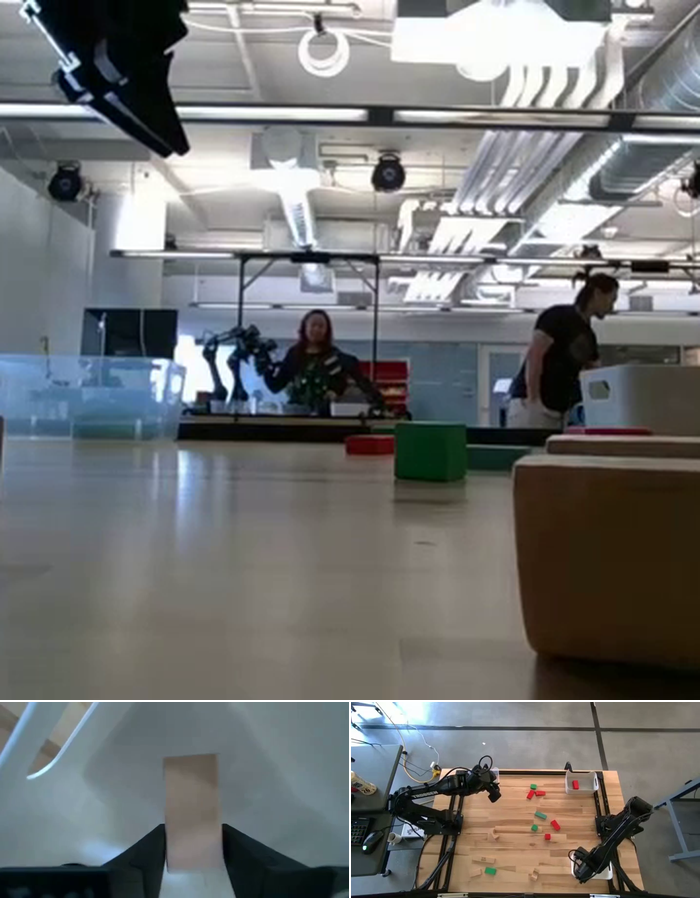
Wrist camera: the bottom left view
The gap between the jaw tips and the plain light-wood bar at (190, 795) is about 3.0 cm.
